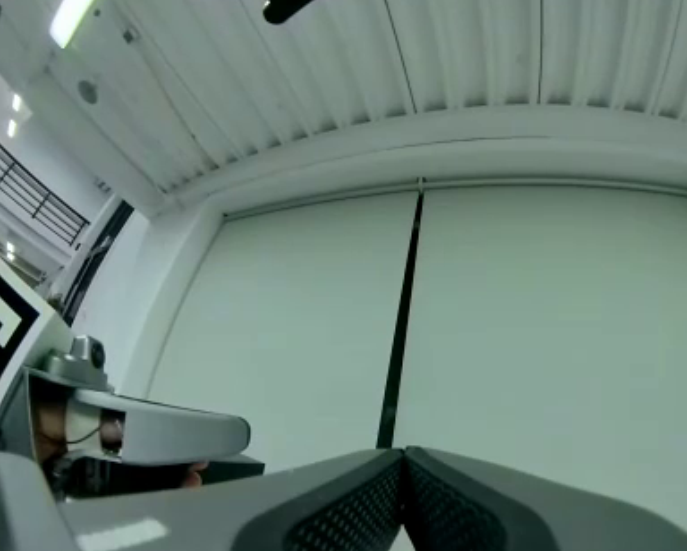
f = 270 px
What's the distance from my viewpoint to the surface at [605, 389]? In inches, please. 26.8 in
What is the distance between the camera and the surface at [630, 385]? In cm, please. 62.8 cm
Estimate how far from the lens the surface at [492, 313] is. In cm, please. 108.4 cm
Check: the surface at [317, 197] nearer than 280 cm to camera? yep
